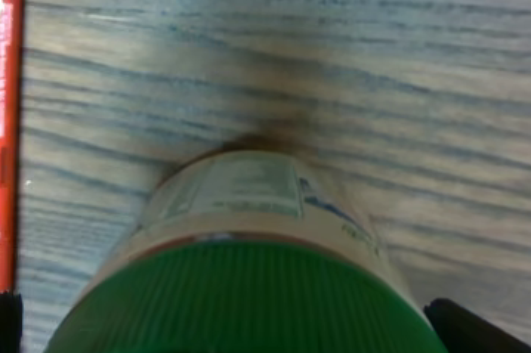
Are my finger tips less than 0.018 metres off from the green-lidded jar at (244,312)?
No
